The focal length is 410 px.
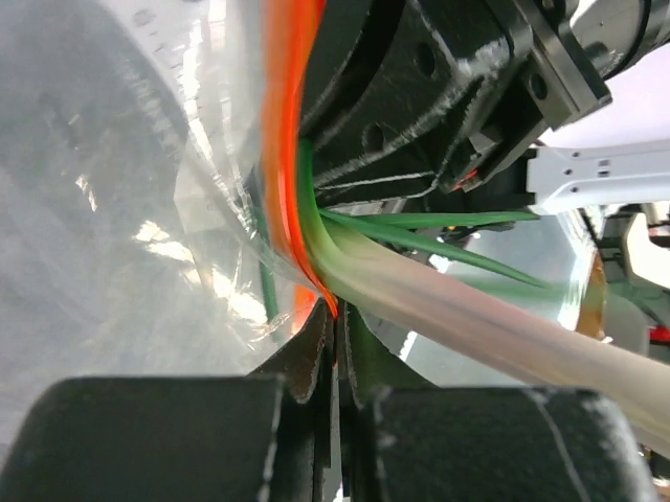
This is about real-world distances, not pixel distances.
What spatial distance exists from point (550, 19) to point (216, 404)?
0.10 metres

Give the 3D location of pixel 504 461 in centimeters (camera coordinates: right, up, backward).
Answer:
(1.2, -1.5, -3.0)

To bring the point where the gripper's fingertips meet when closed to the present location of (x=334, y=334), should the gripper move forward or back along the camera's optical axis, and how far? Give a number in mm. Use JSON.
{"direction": "back", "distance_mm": 39}

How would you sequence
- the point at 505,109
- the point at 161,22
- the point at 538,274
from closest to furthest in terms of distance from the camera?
the point at 505,109
the point at 161,22
the point at 538,274

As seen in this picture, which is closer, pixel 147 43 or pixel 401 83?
pixel 401 83

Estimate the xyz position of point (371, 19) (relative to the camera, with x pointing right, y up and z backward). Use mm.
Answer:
(8, 59, -104)

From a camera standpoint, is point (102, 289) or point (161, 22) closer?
point (102, 289)

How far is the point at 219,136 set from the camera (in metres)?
0.35

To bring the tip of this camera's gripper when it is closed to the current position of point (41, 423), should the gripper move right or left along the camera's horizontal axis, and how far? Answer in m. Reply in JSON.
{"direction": "left", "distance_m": 0.022}

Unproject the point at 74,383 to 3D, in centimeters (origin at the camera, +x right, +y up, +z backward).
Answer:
(-2.2, -1.1, -3.4)

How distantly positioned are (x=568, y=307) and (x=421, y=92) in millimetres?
905

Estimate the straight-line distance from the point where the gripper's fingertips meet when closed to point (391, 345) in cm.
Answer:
36.8

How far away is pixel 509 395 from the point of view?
3.3 cm

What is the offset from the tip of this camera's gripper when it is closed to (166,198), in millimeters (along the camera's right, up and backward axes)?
(-139, 62, -180)

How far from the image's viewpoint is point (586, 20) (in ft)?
0.37

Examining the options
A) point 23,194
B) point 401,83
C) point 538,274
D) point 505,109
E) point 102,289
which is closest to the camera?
point 401,83

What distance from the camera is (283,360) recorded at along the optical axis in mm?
89

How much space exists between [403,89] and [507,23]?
0.03 meters

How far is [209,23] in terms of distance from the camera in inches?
13.78

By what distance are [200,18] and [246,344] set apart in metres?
0.29

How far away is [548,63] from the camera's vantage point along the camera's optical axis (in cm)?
8.7

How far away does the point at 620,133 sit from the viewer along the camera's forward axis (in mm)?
622

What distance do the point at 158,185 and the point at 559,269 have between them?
0.78 m

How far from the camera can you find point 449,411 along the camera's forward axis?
0.03m

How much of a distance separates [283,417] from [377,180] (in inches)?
5.00

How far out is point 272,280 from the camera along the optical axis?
1.287 feet

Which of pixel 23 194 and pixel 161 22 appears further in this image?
pixel 161 22
